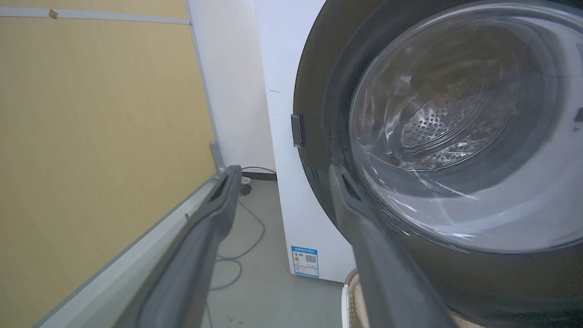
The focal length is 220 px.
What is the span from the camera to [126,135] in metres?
0.71

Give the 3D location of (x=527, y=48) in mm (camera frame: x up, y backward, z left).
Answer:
(156, -294, -338)

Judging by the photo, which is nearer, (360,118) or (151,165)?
(360,118)

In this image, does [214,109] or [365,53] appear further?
[214,109]

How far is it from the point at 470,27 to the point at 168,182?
3.252 feet

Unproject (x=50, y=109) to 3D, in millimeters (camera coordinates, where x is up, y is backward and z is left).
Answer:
(121, -518, 592)

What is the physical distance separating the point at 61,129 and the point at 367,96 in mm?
740

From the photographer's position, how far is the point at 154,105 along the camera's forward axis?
79.5 centimetres

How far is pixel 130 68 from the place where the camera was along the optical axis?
69.9cm

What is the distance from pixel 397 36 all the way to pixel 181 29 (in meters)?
0.87

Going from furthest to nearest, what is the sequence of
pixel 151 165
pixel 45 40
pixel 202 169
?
pixel 202 169, pixel 151 165, pixel 45 40

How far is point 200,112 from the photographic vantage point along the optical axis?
101.9 cm

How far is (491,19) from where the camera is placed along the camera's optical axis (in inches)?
11.39

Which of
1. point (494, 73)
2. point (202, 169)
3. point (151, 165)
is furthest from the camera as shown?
point (202, 169)

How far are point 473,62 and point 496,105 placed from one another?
0.09 metres

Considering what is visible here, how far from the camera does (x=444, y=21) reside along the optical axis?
0.995 ft

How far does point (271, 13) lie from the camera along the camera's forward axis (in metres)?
0.35

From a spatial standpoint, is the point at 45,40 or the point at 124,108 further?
the point at 124,108

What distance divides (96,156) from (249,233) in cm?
55.1

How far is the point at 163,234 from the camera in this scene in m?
0.88

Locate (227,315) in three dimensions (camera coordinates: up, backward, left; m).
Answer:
(-0.420, -0.582, 0.166)

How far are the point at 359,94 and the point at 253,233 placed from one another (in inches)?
26.40

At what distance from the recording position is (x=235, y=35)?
35.47 inches
